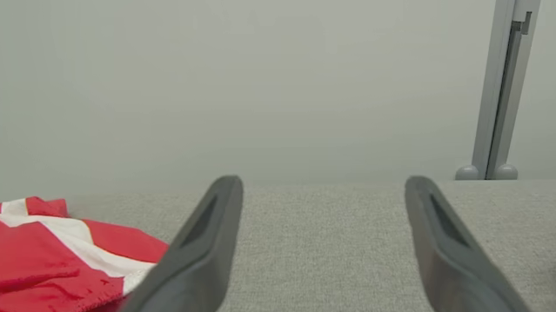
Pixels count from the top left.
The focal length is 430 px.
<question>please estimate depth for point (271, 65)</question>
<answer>69.2 centimetres</answer>
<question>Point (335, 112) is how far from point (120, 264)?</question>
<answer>48.1 centimetres</answer>
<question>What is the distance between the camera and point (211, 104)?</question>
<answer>73.4 centimetres</answer>
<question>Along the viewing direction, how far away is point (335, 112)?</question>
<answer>71.2 centimetres</answer>
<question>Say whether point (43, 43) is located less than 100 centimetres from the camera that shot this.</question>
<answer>Yes</answer>
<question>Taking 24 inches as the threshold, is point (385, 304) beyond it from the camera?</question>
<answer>No</answer>
